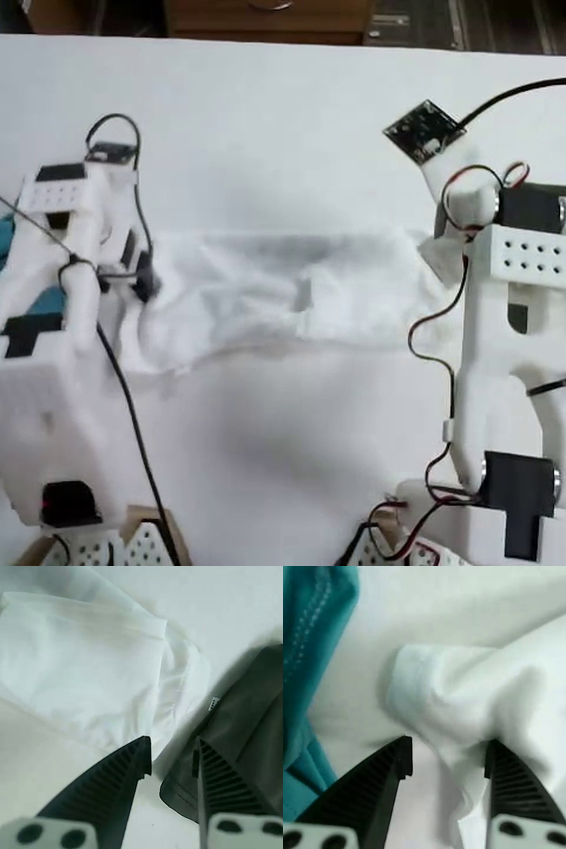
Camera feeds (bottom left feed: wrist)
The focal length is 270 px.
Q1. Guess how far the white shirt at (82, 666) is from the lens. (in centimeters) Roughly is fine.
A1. Approx. 21cm

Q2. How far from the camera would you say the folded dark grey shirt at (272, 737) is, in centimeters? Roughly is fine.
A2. Approx. 21cm

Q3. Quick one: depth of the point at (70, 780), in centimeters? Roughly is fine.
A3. Approx. 22cm

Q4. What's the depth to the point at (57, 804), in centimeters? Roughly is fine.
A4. Approx. 9cm

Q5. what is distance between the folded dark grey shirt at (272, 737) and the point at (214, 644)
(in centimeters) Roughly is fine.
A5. Approx. 9cm

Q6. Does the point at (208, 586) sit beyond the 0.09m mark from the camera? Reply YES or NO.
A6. YES

